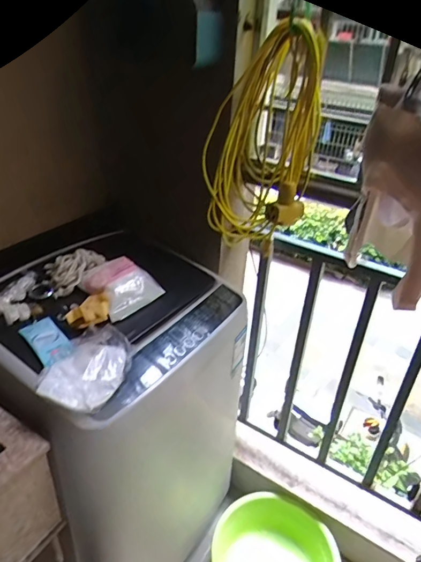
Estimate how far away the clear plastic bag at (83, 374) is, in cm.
70.0
